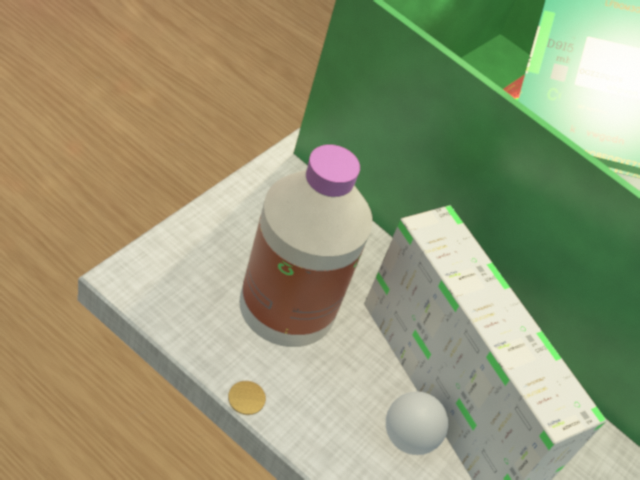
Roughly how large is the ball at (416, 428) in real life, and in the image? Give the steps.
Real span ~ 3.8 cm
Edges: (416, 392), (416, 454)
Apparent span = 454 - 392 = 62 px
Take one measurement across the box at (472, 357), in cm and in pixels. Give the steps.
Real span ~ 17.8 cm
Edges: (390, 244), (556, 474)
Apparent span = sqrt((556 - 390)**2 + (474 - 244)**2) = 284 px
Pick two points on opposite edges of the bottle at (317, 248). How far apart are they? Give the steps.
Real span ~ 6.6 cm
Edges: (257, 228), (357, 262)
Apparent span = sqrt((357 - 257)**2 + (262 - 228)**2) = 106 px
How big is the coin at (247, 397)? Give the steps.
Real span ~ 2.4 cm
Edges: (228, 397), (265, 397)
Apparent span = 265 - 228 = 37 px
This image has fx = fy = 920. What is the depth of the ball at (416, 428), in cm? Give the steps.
Depth = focal length * real span / apparent span = 920 * 3.8 / 62 = 56.4 cm
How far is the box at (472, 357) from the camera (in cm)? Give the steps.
Depth = focal length * real span / apparent span = 920 * 17.8 / 284 = 57.7 cm
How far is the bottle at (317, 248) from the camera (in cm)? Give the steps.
Depth = focal length * real span / apparent span = 920 * 6.6 / 106 = 57.3 cm
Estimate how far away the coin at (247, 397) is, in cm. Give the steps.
Depth = focal length * real span / apparent span = 920 * 2.4 / 37 = 59.7 cm
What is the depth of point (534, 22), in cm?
88.0
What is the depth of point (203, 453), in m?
1.50
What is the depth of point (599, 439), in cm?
63.3
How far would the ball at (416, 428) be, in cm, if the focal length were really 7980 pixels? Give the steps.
Depth = focal length * real span / apparent span = 7980 * 3.8 / 62 = 489.1 cm
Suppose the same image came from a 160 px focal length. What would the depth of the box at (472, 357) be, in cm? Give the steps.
Depth = focal length * real span / apparent span = 160 * 17.8 / 284 = 10.0 cm
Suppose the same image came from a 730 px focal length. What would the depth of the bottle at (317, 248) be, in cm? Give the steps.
Depth = focal length * real span / apparent span = 730 * 6.6 / 106 = 45.5 cm
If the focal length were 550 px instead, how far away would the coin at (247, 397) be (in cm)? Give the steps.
Depth = focal length * real span / apparent span = 550 * 2.4 / 37 = 35.7 cm
